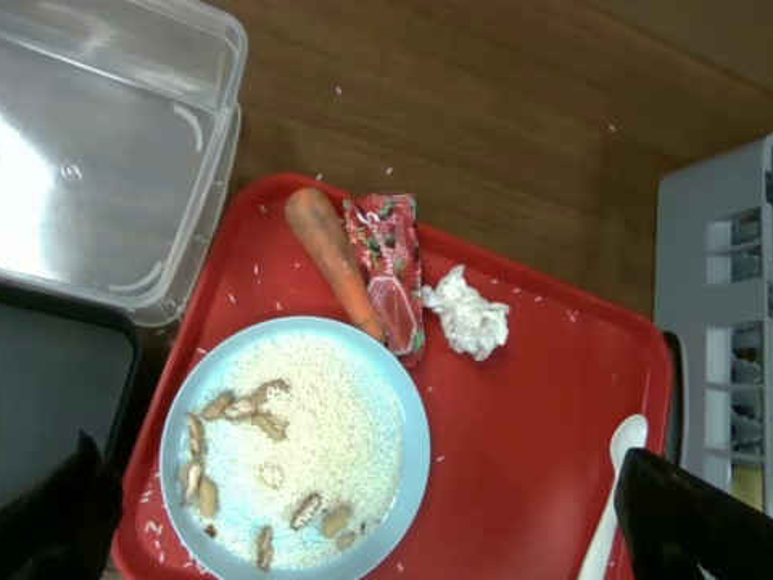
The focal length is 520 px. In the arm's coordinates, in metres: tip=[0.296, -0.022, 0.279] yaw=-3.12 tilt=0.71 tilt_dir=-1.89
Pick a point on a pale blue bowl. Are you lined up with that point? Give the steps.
Pale blue bowl: at (369, 553)
Going straight down, the gripper lands at: (252, 421)
Error right in the picture: about 0.085 m
Error up in the picture: about -0.091 m
Picture right, in the arm's axes = (cos(yaw), sin(yaw)) = (cos(-3.12), sin(-3.12)) = (-1.000, -0.022)
Picture up, in the arm's axes = (-sin(yaw), cos(yaw)) = (0.022, -1.000)
Move = error right * picture right + error up * picture up = 0.085 * (-1.000, -0.022) + (-0.091) * (0.022, -1.000) = (-0.087, 0.089) m
New position = tip + move = (0.296, -0.022) + (-0.087, 0.089) = (0.209, 0.067) m
Length of the move = sqrt((-0.087)^2 + 0.089^2) = 0.124 m
Lined up (within 0.02 m)? 0.124 >= 0.02, so no
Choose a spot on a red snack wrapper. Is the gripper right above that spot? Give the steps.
Red snack wrapper: at (379, 215)
Going straight down, the gripper lands at: (252, 421)
Error right in the picture: about 0.085 m
Error up in the picture: about 0.153 m
Picture right, in the arm's axes = (cos(yaw), sin(yaw)) = (cos(-3.12), sin(-3.12)) = (-1.000, -0.022)
Picture up, in the arm's axes = (-sin(yaw), cos(yaw)) = (0.022, -1.000)
Move = error right * picture right + error up * picture up = 0.085 * (-1.000, -0.022) + 0.153 * (0.022, -1.000) = (-0.082, -0.155) m
New position = tip + move = (0.296, -0.022) + (-0.082, -0.155) = (0.214, -0.177) m
Length of the move = sqrt((-0.082)^2 + (-0.155)^2) = 0.175 m
Lined up (within 0.02 m)? 0.175 >= 0.02, so no
